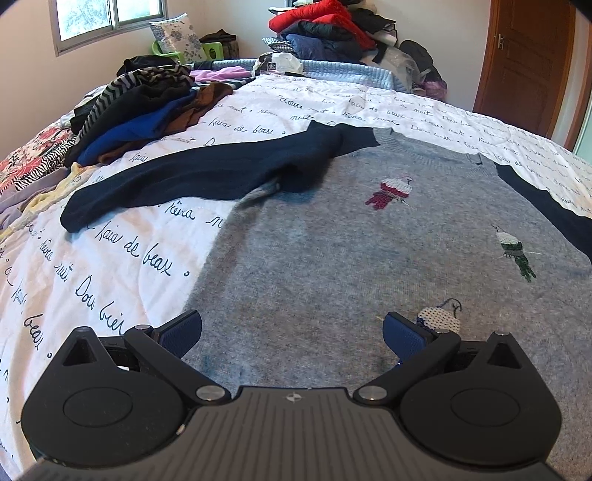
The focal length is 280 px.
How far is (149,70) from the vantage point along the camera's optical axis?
0.402m

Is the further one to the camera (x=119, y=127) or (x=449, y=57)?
(x=449, y=57)

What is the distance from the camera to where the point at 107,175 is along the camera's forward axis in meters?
0.330

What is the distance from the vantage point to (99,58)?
4.072 ft

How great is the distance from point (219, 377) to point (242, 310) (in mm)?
51

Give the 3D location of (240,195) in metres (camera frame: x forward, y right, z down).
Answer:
(0.282, -0.055, -0.055)

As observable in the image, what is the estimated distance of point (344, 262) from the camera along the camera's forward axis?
8.67 inches

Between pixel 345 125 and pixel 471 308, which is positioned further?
pixel 345 125

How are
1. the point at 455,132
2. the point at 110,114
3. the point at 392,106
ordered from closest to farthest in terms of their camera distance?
the point at 110,114 → the point at 455,132 → the point at 392,106

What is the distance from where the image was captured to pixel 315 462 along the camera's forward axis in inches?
1.55

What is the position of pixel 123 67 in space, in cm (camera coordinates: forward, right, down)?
(73.5, -65.0, -69.4)

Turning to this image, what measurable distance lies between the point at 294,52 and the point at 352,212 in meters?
1.646

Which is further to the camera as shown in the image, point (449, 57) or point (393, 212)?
point (449, 57)

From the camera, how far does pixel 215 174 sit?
30.2 cm

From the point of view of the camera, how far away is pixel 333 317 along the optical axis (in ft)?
0.612

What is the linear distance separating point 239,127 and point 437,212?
0.325 m

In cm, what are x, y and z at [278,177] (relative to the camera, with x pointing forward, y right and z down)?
(27.5, -1.5, -7.3)

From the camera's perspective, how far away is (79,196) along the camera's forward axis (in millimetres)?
271

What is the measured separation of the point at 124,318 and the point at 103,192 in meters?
0.178

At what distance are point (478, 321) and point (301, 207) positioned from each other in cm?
19.1

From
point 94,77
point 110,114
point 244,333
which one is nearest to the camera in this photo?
point 244,333

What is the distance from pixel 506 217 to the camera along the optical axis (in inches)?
10.11

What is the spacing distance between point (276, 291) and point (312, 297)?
0.027 m
